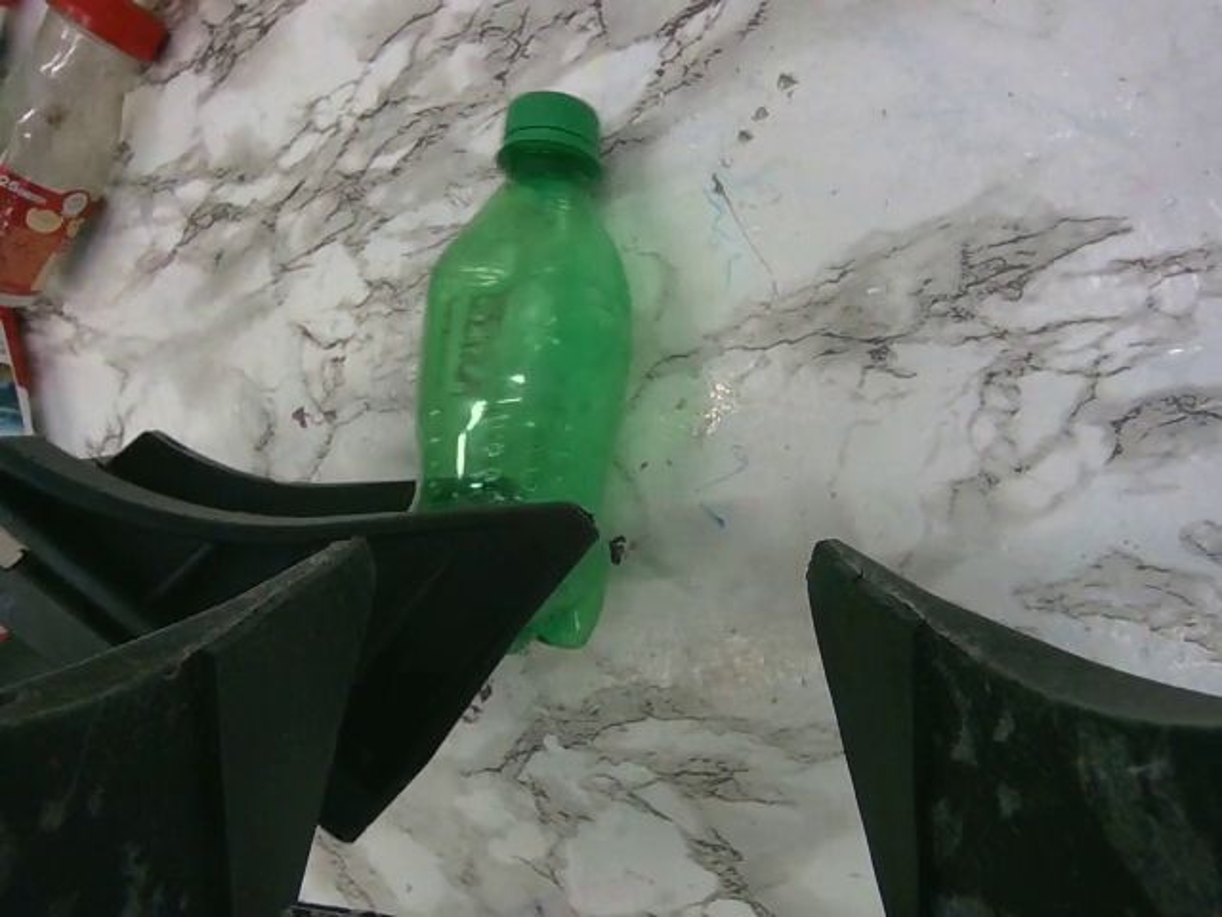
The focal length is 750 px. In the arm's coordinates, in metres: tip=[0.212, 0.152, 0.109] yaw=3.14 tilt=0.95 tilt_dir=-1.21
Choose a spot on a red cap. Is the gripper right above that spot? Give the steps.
Red cap: pixel (117, 33)
Spot straight below the gripper: (736, 523)
Gap right in the image ~ -0.251 m
Gap up in the image ~ 0.203 m
Image right, in the arm's axes = (cos(yaw), sin(yaw)) = (cos(3.14), sin(3.14)) = (-1.000, 0.002)
Image up, in the arm's axes = (-sin(yaw), cos(yaw)) = (-0.002, -1.000)
Move = gap right * image right + gap up * image up = -0.251 * (-1.000, 0.002) + 0.203 * (-0.002, -1.000) = (0.251, -0.204) m
Target = tip + move = (0.212, 0.152) + (0.251, -0.204) = (0.463, -0.052) m
Distance to move = sqrt(0.251**2 + (-0.204)**2) = 0.323 m
Lined up (within 0.02 m)? 0.323 >= 0.02, so no
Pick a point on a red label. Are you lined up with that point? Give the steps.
Red label: pixel (41, 218)
Spot straight below the gripper: (736, 523)
Gap right in the image ~ -0.294 m
Gap up in the image ~ 0.130 m
Image right, in the arm's axes = (cos(yaw), sin(yaw)) = (cos(3.14), sin(3.14)) = (-1.000, 0.002)
Image up, in the arm's axes = (-sin(yaw), cos(yaw)) = (-0.002, -1.000)
Move = gap right * image right + gap up * image up = -0.294 * (-1.000, 0.002) + 0.130 * (-0.002, -1.000) = (0.294, -0.131) m
Target = tip + move = (0.212, 0.152) + (0.294, -0.131) = (0.506, 0.021) m
Distance to move = sqrt(0.294**2 + (-0.131)**2) = 0.322 m
Lined up (within 0.02 m)? 0.322 >= 0.02, so no
